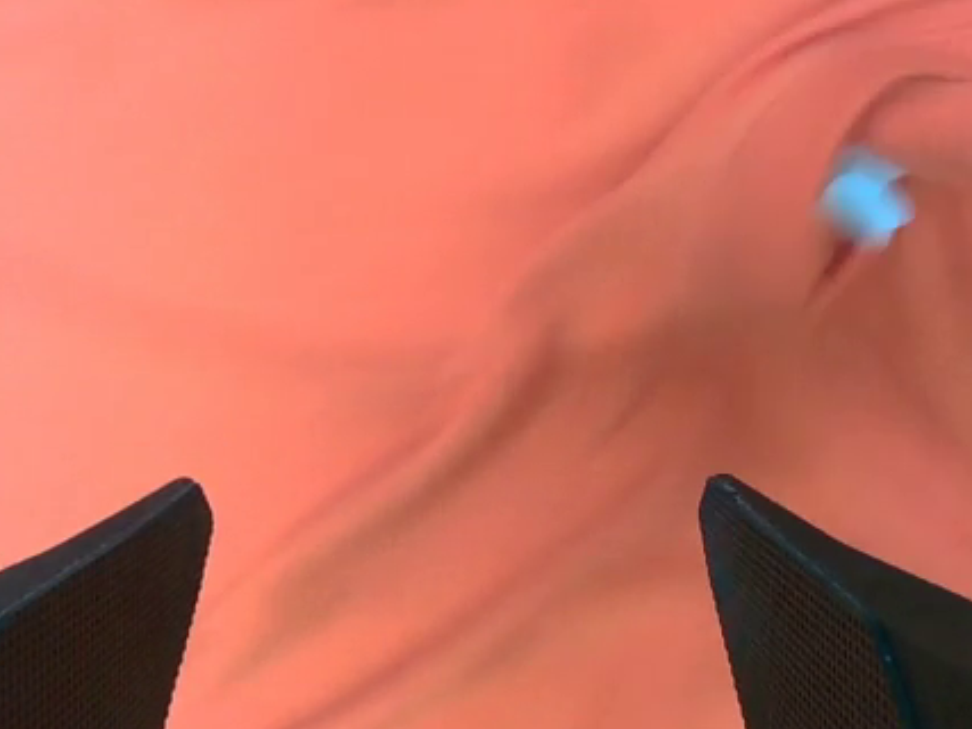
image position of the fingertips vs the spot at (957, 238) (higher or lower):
lower
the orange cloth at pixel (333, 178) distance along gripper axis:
11.8cm
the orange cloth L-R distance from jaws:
3.4cm left
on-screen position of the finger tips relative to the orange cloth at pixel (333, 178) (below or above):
below
